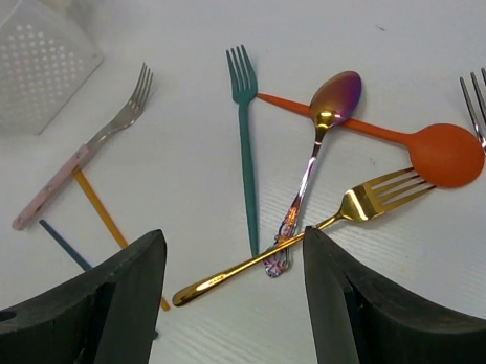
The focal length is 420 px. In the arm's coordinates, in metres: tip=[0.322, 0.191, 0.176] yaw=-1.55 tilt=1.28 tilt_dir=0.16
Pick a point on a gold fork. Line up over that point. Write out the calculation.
Gold fork: pixel (373, 198)
Where the gripper would land: (341, 286)
Offset right in the image ≈ 0.030 m
Offset up in the image ≈ 0.051 m
Image right, in the arm's axes = (cos(yaw), sin(yaw)) = (cos(-1.55), sin(-1.55)) = (0.021, -1.000)
Image up, in the arm's axes = (-sin(yaw), cos(yaw)) = (1.000, 0.021)
Move = offset right × image right + offset up × image up = 0.030 × (0.021, -1.000) + 0.051 × (1.000, 0.021) = (0.052, -0.029) m
Goal = tip + move = (0.322, 0.191) + (0.052, -0.029) = (0.374, 0.162) m
Length of the move = √(0.052² + (-0.029)²) = 0.060 m
Lined up to begin with (within 0.02 m)? 0.060 ≥ 0.02, so no
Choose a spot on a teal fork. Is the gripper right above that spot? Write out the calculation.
Teal fork: pixel (242, 74)
Where the gripper would land: (341, 286)
Offset right in the image ≈ -0.064 m
Offset up in the image ≈ 0.178 m
Image right, in the arm's axes = (cos(yaw), sin(yaw)) = (cos(-1.55), sin(-1.55)) = (0.021, -1.000)
Image up, in the arm's axes = (-sin(yaw), cos(yaw)) = (1.000, 0.021)
Move = offset right × image right + offset up × image up = -0.064 × (0.021, -1.000) + 0.178 × (1.000, 0.021) = (0.177, 0.068) m
Goal = tip + move = (0.322, 0.191) + (0.177, 0.068) = (0.499, 0.259) m
Length of the move = √(0.177² + 0.068²) = 0.190 m
Lined up (within 0.02 m)? 0.190 ≥ 0.02, so no
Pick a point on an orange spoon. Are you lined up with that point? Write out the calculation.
Orange spoon: pixel (447, 156)
Where the gripper would land: (341, 286)
Offset right in the image ≈ 0.078 m
Offset up in the image ≈ 0.072 m
Image right, in the arm's axes = (cos(yaw), sin(yaw)) = (cos(-1.55), sin(-1.55)) = (0.021, -1.000)
Image up, in the arm's axes = (-sin(yaw), cos(yaw)) = (1.000, 0.021)
Move = offset right × image right + offset up × image up = 0.078 × (0.021, -1.000) + 0.072 × (1.000, 0.021) = (0.074, -0.076) m
Goal = tip + move = (0.322, 0.191) + (0.074, -0.076) = (0.396, 0.115) m
Length of the move = √(0.074² + (-0.076)²) = 0.106 m
Lined up (within 0.02 m)? 0.106 ≥ 0.02, so no
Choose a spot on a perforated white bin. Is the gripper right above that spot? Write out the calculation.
Perforated white bin: pixel (7, 59)
Where the gripper would land: (341, 286)
Offset right in the image ≈ -0.267 m
Offset up in the image ≈ 0.214 m
Image right, in the arm's axes = (cos(yaw), sin(yaw)) = (cos(-1.55), sin(-1.55)) = (0.021, -1.000)
Image up, in the arm's axes = (-sin(yaw), cos(yaw)) = (1.000, 0.021)
Move = offset right × image right + offset up × image up = -0.267 × (0.021, -1.000) + 0.214 × (1.000, 0.021) = (0.208, 0.271) m
Goal = tip + move = (0.322, 0.191) + (0.208, 0.271) = (0.530, 0.462) m
Length of the move = √(0.208² + 0.271²) = 0.342 m
Lined up (within 0.02 m)? 0.342 ≥ 0.02, so no
